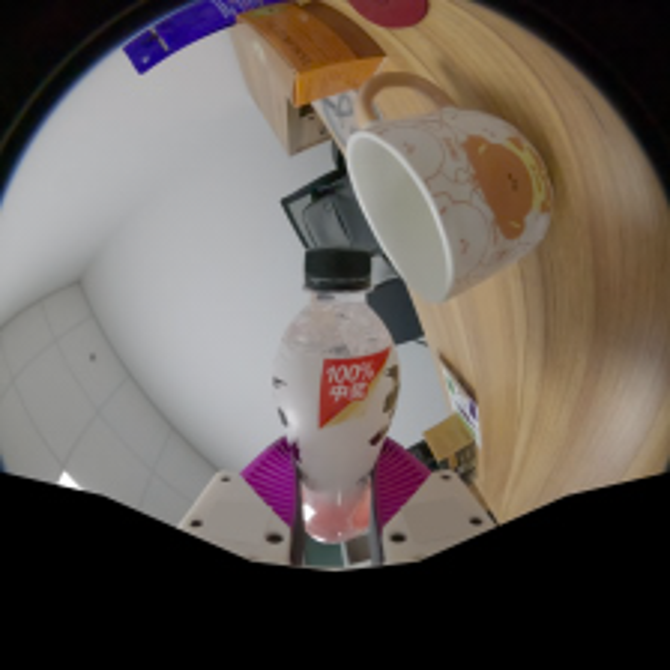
Measured from the camera, the surface at [509, 291] is 0.6 feet away.
The scene depth at the surface at [393, 333] is 4.8 feet.
The surface at [303, 183] has a depth from the camera of 4.2 feet.
Of the surface at [498, 459] and the surface at [121, 312], the one sitting further away is the surface at [121, 312].
The distance from the surface at [303, 183] to the surface at [121, 312] is 5.1 feet.
The surface at [189, 258] sits 4.5 feet from the camera.
The distance from the camera to the surface at [402, 336] is 4.8 feet.
